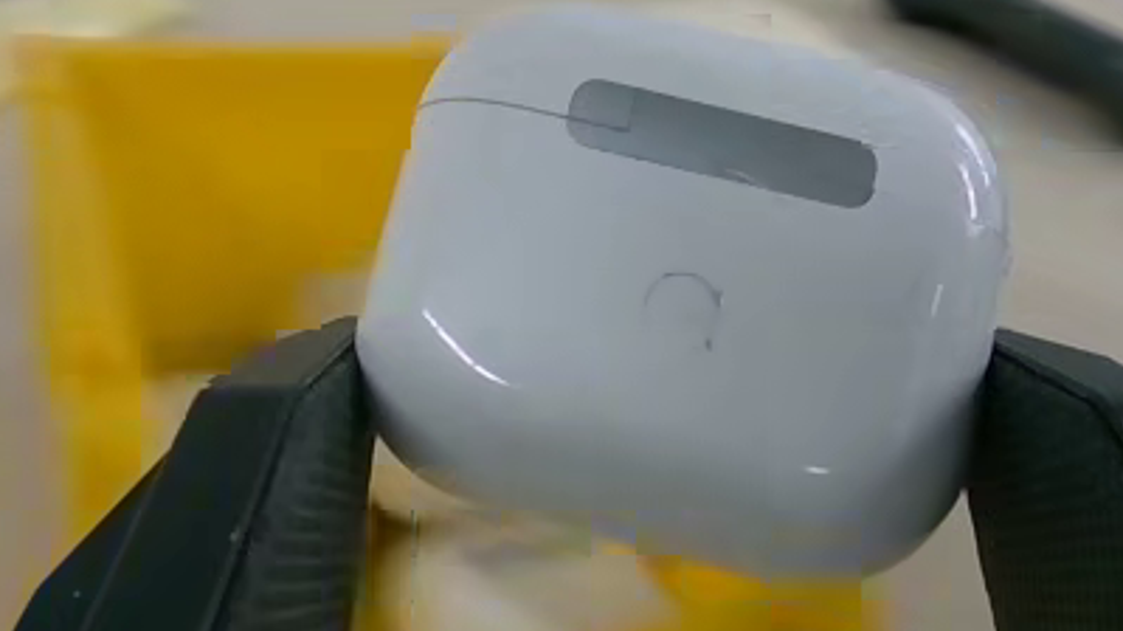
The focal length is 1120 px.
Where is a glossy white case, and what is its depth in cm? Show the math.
Location: (713, 356)
Endpoints: (391, 222), (986, 358)
Apparent span = √((986 − 391)² + (358 − 222)²) = 610 px
True span ≈ 5.1 cm
Distance = focal length × true span / apparent span = 1120 × 5.1 / 610 = 9.4 cm
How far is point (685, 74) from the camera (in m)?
0.09
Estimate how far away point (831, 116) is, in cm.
9.1
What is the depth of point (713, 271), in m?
0.09
